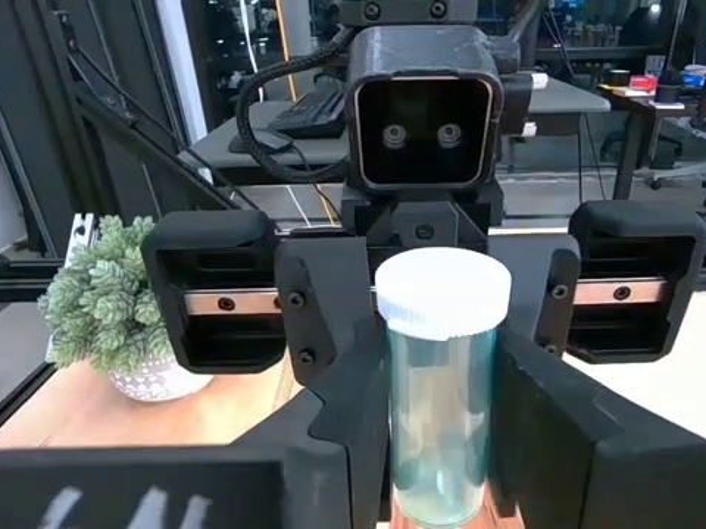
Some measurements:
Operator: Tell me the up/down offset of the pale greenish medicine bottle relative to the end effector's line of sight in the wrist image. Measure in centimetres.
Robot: up 2 cm
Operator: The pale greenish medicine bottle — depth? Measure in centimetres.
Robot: 10 cm
